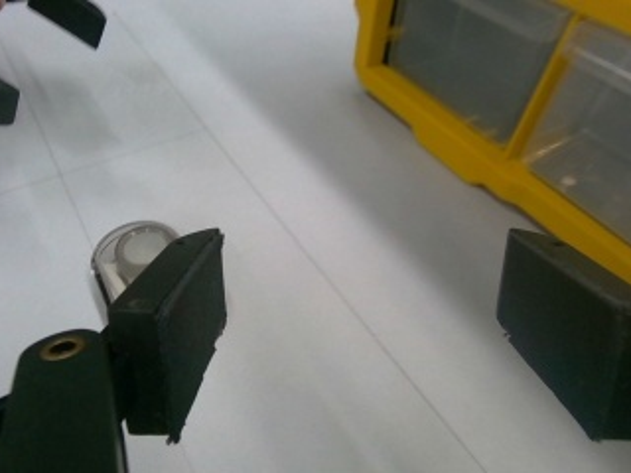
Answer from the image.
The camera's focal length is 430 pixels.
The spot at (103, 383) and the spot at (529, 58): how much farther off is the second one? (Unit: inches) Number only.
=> 6.0
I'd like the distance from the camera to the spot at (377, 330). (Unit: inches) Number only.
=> 7.8
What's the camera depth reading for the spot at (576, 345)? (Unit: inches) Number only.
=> 3.1
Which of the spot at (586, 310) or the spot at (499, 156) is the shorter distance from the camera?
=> spot at (586, 310)
